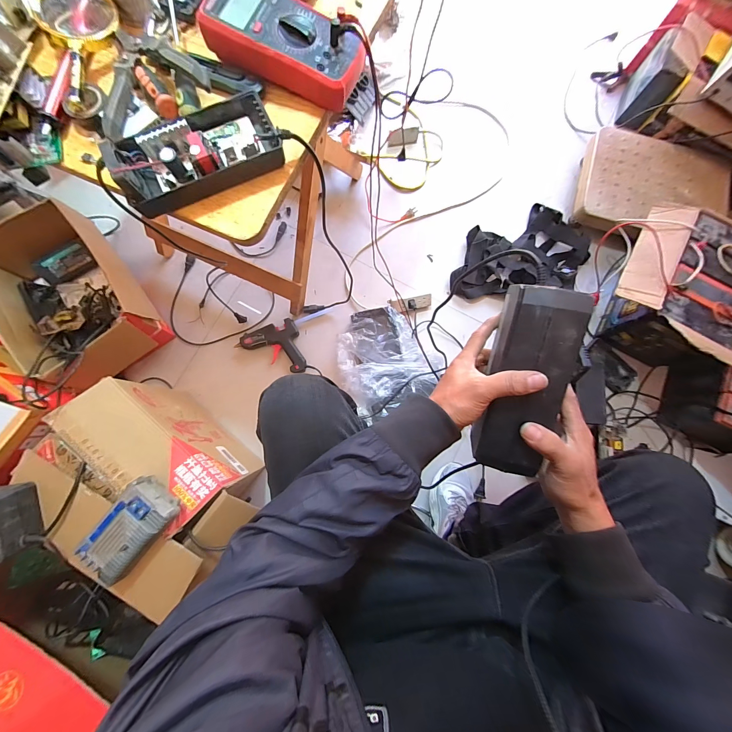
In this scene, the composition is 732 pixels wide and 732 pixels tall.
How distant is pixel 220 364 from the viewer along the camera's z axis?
2.937 ft

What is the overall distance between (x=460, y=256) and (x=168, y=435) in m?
0.875

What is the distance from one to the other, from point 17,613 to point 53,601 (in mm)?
52

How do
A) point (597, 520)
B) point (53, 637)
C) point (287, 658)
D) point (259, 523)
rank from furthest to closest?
point (53, 637), point (597, 520), point (259, 523), point (287, 658)

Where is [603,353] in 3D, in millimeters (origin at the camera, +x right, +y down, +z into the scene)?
(679, -36, 878)

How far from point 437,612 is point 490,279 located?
0.823 meters

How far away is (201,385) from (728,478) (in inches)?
56.11

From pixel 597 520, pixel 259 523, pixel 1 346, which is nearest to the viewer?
pixel 259 523

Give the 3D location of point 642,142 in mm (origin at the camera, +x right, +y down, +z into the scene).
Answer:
(782, -632, 872)

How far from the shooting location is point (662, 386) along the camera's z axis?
0.853 m

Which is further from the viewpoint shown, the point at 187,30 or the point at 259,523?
the point at 187,30

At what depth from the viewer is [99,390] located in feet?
1.840

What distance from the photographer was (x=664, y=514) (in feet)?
1.281

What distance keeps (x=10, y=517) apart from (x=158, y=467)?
0.210 m

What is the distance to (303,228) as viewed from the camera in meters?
0.705

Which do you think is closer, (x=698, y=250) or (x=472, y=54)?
(x=698, y=250)

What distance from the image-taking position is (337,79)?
36.1 cm

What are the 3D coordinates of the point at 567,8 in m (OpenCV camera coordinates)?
(0.725, -1.285, 1.105)

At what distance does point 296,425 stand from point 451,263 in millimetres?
763

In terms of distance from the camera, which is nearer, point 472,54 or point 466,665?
point 466,665

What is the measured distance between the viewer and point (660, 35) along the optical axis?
0.884 meters

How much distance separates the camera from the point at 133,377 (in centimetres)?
85.9

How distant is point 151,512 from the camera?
19.41 inches
